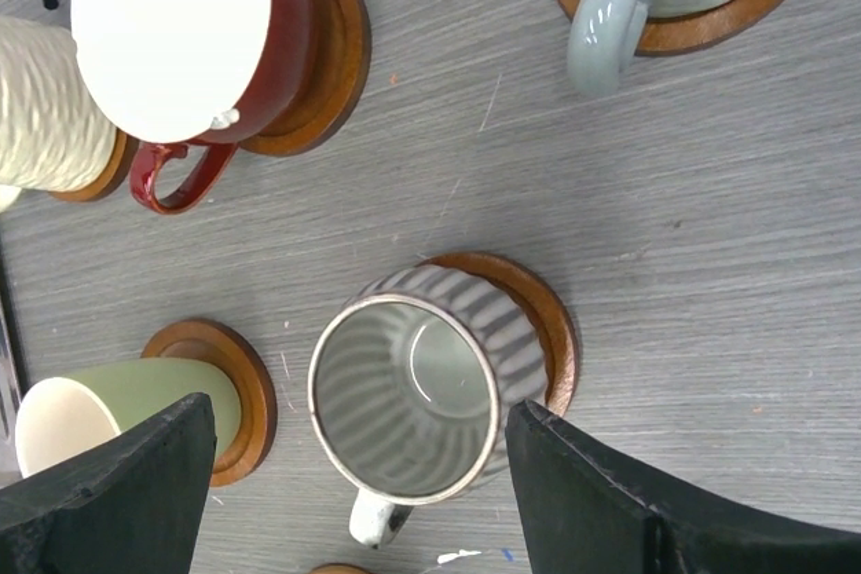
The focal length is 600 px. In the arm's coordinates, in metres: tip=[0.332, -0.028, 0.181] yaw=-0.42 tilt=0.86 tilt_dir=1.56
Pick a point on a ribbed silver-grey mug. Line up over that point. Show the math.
Ribbed silver-grey mug: pixel (428, 354)
Going straight down, the gripper lands at: (503, 339)
Error right in the picture: about -0.038 m
Error up in the picture: about -0.010 m
Picture right, in the arm's axes = (cos(yaw), sin(yaw)) = (cos(-0.42), sin(-0.42)) = (0.913, -0.408)
Picture up, in the arm's axes = (-sin(yaw), cos(yaw)) = (0.408, 0.913)
Move = error right * picture right + error up * picture up = -0.038 * (0.913, -0.408) + (-0.010) * (0.408, 0.913) = (-0.039, 0.006) m
Target = tip + move = (0.332, -0.028) + (-0.039, 0.006) = (0.293, -0.022) m
Distance to move = sqrt((-0.039)^2 + 0.006^2) = 0.039 m
Lined up to begin with (within 0.02 m)? 0.039 >= 0.02, so no
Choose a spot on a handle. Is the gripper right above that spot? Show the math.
Handle: pixel (153, 157)
Going straight down, the gripper lands at: (503, 339)
Error right in the picture: about -0.148 m
Error up in the picture: about 0.089 m
Picture right, in the arm's axes = (cos(yaw), sin(yaw)) = (cos(-0.42), sin(-0.42)) = (0.913, -0.408)
Picture up, in the arm's axes = (-sin(yaw), cos(yaw)) = (0.408, 0.913)
Move = error right * picture right + error up * picture up = -0.148 * (0.913, -0.408) + 0.089 * (0.408, 0.913) = (-0.099, 0.142) m
Target = tip + move = (0.332, -0.028) + (-0.099, 0.142) = (0.233, 0.114) m
Distance to move = sqrt((-0.099)^2 + 0.142^2) = 0.173 m
Lined up (within 0.02 m)? 0.173 >= 0.02, so no
